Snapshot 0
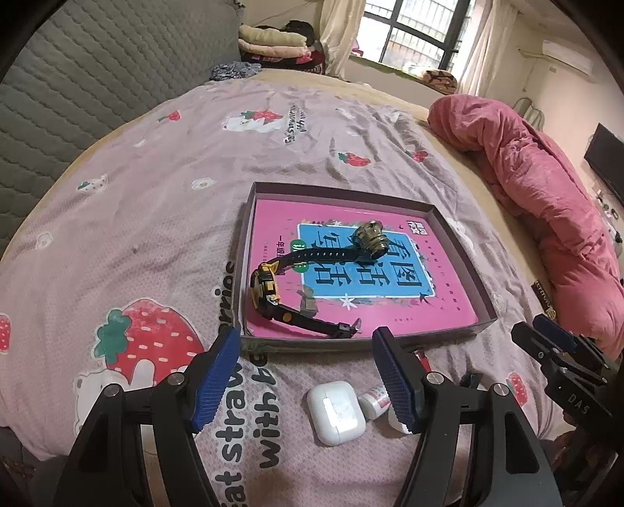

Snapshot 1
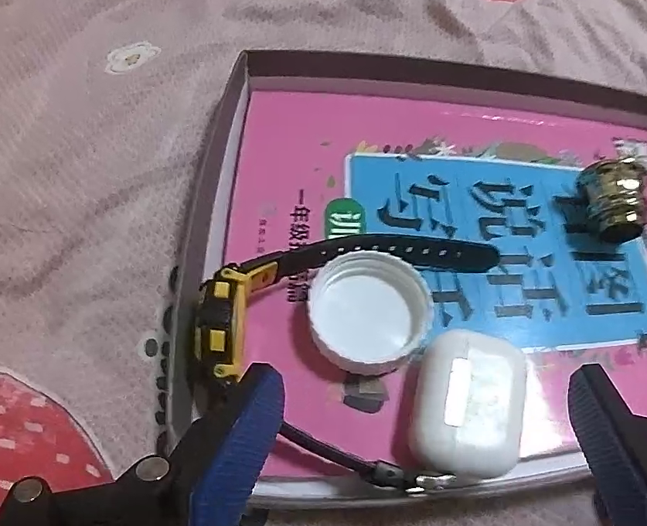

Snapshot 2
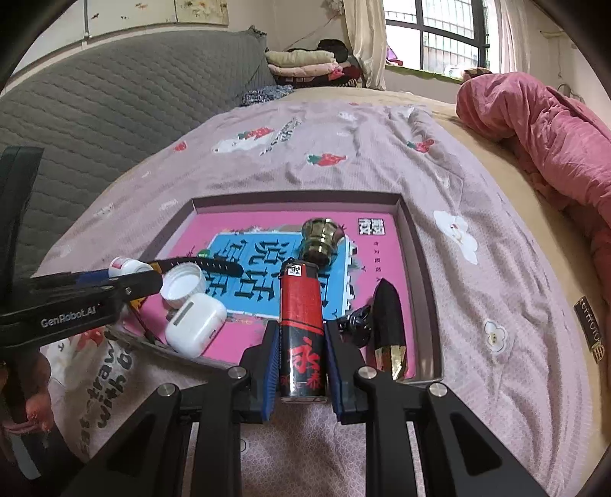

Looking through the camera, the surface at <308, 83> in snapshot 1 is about 0.267 m away.
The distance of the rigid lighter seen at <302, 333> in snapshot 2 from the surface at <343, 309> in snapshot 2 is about 0.092 m.
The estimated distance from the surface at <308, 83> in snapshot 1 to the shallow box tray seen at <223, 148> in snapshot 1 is 0.074 m.
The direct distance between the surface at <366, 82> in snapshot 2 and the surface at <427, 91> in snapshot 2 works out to 0.757 m.
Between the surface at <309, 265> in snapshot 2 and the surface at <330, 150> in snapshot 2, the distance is 0.379 m.
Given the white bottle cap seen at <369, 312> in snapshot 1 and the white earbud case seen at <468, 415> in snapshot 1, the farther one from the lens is the white bottle cap.
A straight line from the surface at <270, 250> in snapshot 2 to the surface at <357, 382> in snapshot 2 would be 0.199 m long.
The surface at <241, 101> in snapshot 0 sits 0.578 m from the camera.
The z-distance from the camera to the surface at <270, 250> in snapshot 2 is 0.255 m.
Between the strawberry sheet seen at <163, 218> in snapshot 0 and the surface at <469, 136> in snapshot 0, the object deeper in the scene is the surface at <469, 136> in snapshot 0.
